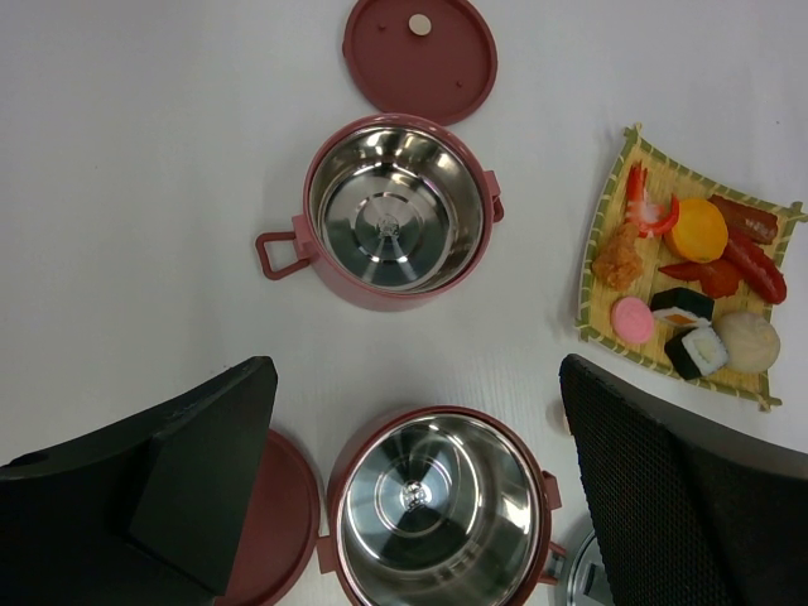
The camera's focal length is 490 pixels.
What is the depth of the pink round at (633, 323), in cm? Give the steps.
Physical span ≈ 4.3 cm
Opposite edges: (633, 297), (633, 344)
Span in the image = 344 - 297 = 47 px
Depth = focal length * physical span / span in the image = 490 * 4.3 / 47 = 44.8 cm
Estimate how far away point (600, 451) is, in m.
0.117
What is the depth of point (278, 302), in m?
0.397
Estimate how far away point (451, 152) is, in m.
0.390
